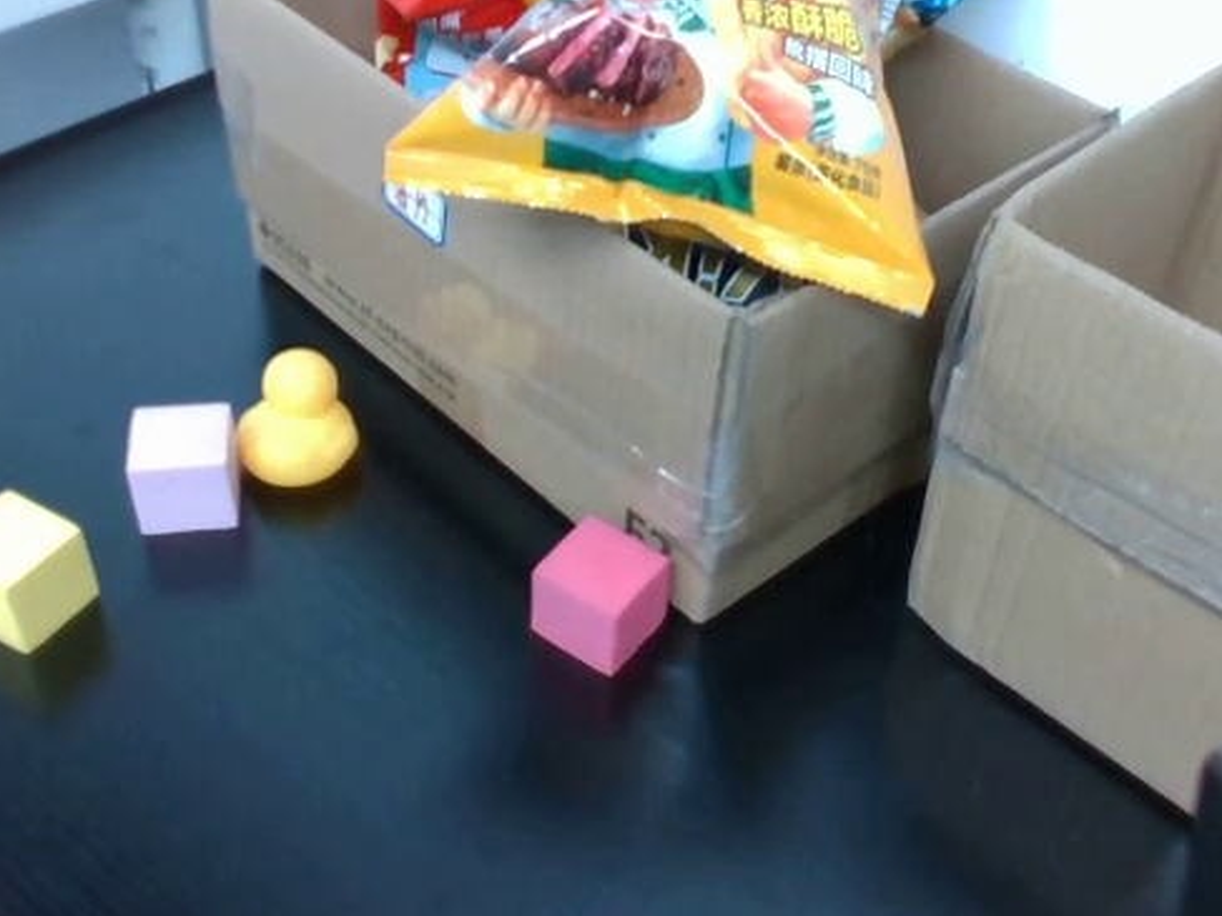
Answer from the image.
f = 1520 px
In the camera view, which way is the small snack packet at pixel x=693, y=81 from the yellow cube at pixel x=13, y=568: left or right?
right
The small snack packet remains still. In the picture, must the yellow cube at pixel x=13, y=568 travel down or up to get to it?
up
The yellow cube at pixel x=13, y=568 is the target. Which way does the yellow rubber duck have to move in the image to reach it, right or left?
left
